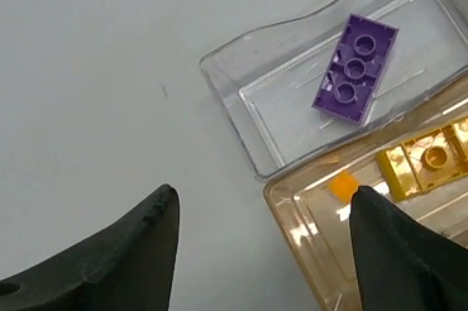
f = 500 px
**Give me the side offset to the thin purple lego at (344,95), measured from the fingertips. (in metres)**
0.048 metres to the right

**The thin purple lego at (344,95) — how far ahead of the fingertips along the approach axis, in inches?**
~5.2 inches

